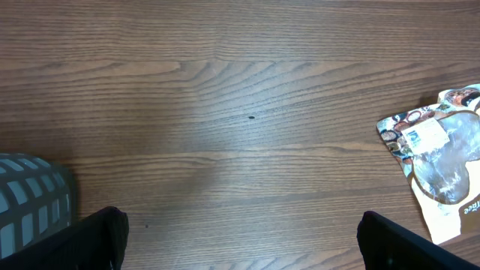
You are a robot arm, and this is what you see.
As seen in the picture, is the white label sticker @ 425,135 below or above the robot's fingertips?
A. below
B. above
B. above
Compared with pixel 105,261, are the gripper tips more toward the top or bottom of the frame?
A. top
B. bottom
A. top
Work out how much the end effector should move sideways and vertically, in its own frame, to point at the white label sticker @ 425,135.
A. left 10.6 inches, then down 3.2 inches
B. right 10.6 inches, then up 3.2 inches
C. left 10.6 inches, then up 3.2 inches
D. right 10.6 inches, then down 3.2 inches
D. right 10.6 inches, then down 3.2 inches
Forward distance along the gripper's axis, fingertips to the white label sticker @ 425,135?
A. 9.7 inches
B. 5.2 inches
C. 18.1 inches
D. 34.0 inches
A. 9.7 inches
